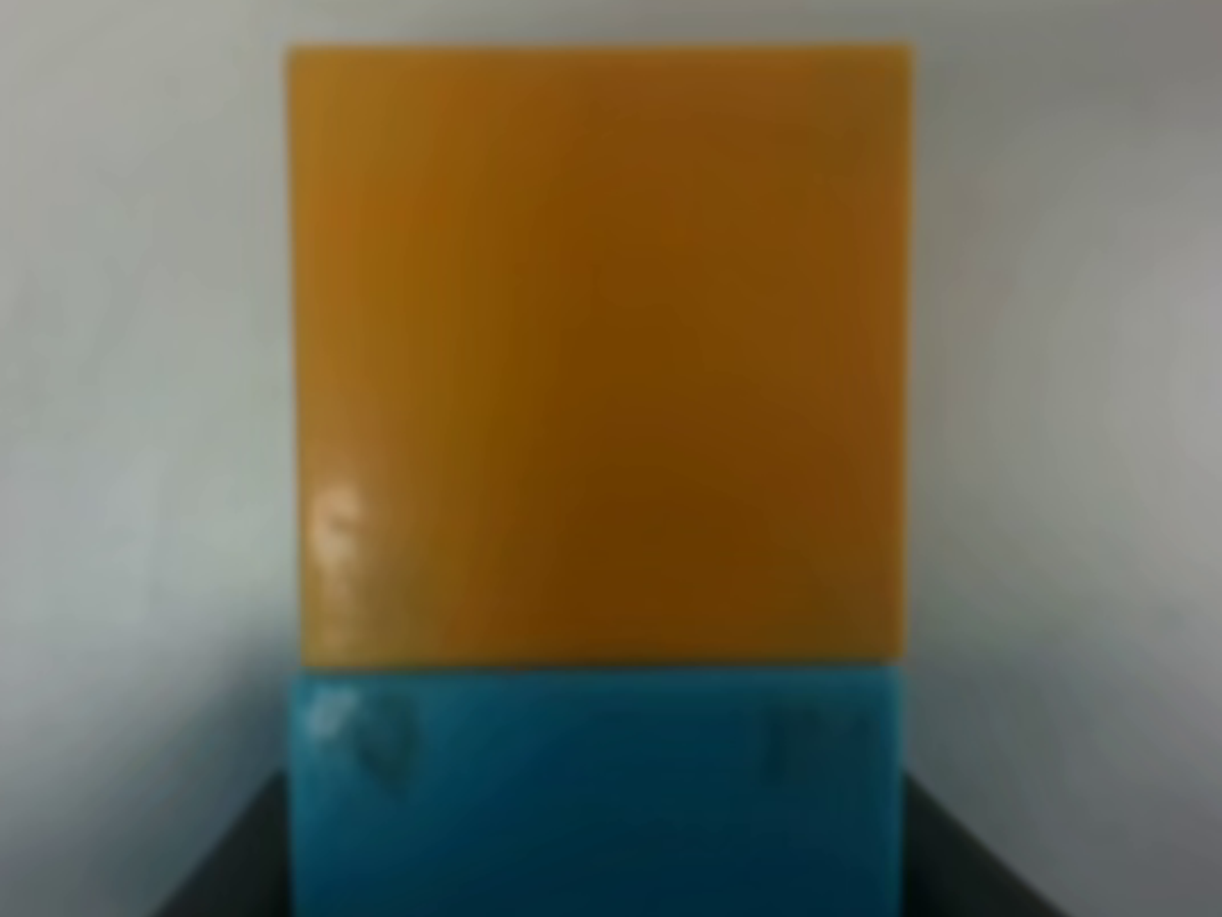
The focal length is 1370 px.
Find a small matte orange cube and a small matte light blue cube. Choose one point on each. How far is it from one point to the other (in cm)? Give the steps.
Small matte orange cube: at (600, 345), depth ≈ 9.5 cm
Small matte light blue cube: at (596, 815), depth ≈ 9.7 cm
Offset across the image ≈ 3.3 cm
Depth offset = 9.7 - 9.5 = 0.2 cm
Straight-line distance = √(offset across the image² + depth offset²) = √(3.3² + 0.2²) = 3.3 cm
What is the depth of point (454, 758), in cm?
9.7
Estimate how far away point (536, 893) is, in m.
0.10
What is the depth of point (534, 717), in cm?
9.6
